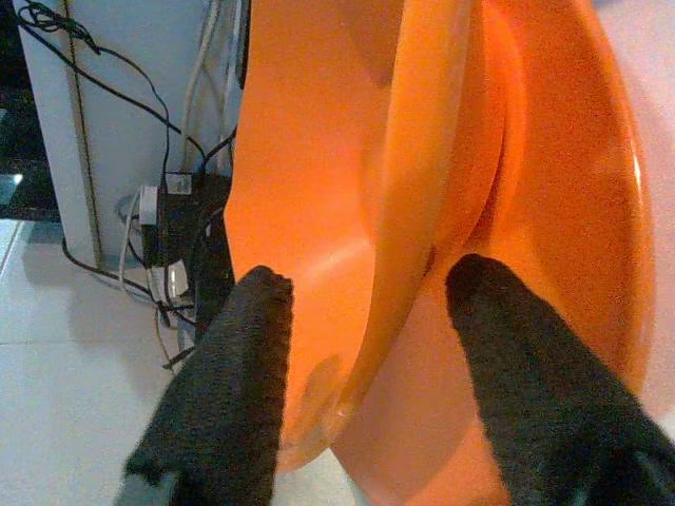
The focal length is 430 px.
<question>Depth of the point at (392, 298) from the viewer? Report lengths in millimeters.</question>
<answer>81mm</answer>
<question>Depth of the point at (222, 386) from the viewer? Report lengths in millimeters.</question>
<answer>66mm</answer>
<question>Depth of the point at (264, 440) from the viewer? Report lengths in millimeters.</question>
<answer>69mm</answer>
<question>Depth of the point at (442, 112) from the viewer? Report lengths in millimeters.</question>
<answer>63mm</answer>
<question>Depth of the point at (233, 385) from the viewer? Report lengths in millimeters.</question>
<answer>66mm</answer>
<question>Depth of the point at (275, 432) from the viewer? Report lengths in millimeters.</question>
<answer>75mm</answer>
